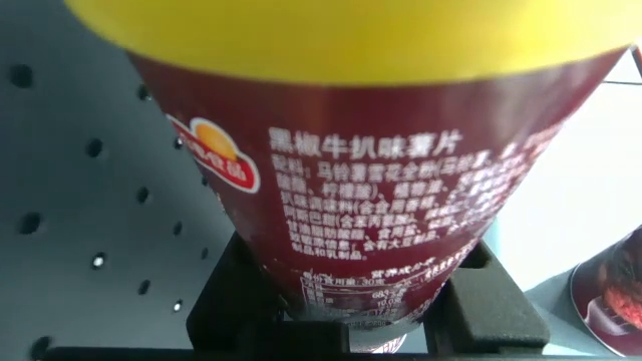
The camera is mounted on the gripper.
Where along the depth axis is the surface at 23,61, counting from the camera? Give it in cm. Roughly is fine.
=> 7
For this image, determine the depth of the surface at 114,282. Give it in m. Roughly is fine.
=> 0.10
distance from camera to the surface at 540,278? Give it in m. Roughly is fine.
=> 0.21
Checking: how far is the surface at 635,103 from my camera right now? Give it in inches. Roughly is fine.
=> 12
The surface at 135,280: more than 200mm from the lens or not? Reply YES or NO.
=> NO.
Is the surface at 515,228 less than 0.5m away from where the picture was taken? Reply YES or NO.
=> YES.
